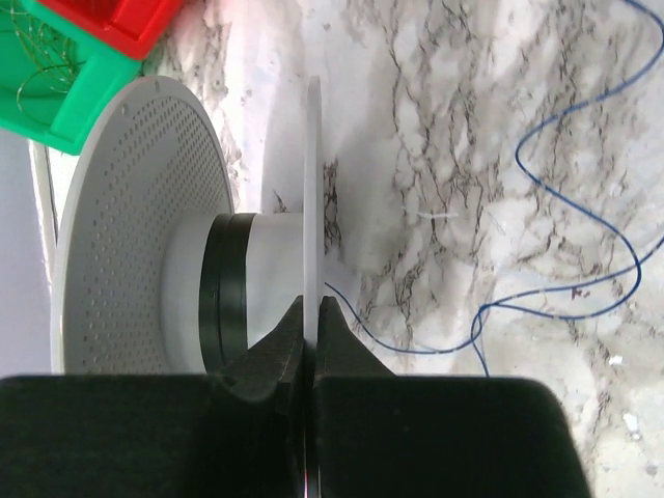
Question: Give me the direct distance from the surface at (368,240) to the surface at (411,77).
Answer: Close to 10.7cm.

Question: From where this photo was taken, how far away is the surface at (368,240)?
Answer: The camera is 28.5cm from the surface at (368,240).

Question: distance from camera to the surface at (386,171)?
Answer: Maybe 26.3cm.

